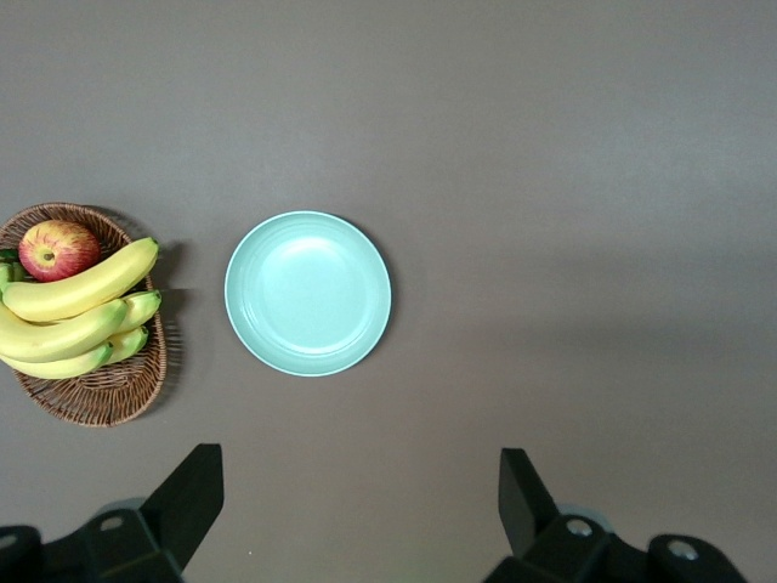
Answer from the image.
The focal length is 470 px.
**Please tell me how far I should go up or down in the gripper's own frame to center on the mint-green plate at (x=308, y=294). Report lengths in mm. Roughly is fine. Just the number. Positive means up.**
28

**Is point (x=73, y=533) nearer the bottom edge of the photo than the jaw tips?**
yes

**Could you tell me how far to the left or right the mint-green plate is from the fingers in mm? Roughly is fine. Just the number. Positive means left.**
93

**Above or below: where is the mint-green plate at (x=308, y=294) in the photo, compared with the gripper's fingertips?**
above

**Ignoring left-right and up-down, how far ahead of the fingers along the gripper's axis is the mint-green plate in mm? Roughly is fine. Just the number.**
418

